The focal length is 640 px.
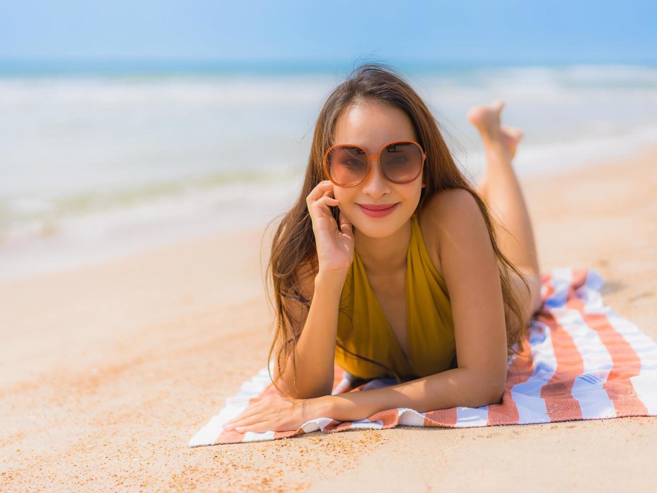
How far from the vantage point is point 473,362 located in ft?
8.45

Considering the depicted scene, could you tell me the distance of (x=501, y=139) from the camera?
4.46 m

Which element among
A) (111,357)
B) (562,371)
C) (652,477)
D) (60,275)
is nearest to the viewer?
(652,477)

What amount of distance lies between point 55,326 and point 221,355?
1403 millimetres

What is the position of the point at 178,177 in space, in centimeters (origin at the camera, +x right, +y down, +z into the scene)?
(-221, -101, 936)

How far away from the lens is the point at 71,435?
278 centimetres

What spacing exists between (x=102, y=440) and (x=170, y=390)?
2.12 ft

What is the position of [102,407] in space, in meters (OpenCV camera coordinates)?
(-1.11, 0.79, 3.11)

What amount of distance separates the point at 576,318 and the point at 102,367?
278 centimetres

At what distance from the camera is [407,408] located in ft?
8.25

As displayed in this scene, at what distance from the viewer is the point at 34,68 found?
40.5 metres

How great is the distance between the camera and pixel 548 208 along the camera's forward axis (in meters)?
7.13

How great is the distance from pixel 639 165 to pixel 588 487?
8702 mm

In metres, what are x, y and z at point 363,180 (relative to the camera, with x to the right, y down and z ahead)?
(0.13, -0.25, 2.45)

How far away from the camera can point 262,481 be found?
213cm

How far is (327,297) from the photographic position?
8.39 feet

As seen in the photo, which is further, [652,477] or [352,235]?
[352,235]

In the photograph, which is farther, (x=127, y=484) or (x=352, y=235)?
(x=352, y=235)

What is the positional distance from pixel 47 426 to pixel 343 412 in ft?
4.62

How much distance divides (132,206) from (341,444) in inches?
249

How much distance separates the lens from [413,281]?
2.81 meters

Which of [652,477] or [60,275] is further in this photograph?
[60,275]

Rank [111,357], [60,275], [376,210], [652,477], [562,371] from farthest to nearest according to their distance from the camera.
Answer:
1. [60,275]
2. [111,357]
3. [562,371]
4. [376,210]
5. [652,477]
